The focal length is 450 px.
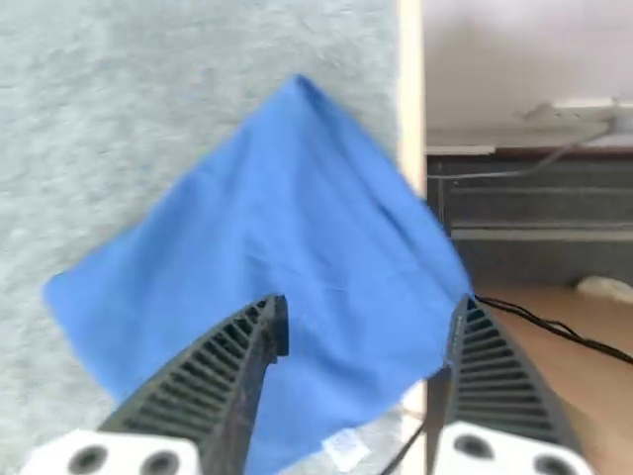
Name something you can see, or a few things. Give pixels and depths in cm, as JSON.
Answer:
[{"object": "blue shirt", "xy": [288, 257], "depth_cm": 24.1}]

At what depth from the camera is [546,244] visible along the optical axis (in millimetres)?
996

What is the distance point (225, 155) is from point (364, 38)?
0.099 m

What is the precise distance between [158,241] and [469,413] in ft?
0.670

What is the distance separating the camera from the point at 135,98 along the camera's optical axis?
260 millimetres

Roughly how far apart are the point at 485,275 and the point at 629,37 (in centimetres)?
62.6

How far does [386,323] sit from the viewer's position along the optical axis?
243 mm

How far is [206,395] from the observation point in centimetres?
9.1

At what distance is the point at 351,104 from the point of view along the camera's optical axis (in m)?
0.248

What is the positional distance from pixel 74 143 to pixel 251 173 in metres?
0.112

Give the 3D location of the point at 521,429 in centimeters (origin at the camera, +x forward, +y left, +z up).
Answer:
(7.9, -3.7, -3.5)

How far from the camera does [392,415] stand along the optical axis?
0.242 m

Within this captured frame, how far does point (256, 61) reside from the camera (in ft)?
0.824

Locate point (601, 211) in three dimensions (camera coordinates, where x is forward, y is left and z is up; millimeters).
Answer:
(979, -632, 46)

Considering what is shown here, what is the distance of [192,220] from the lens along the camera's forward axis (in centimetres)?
25.0
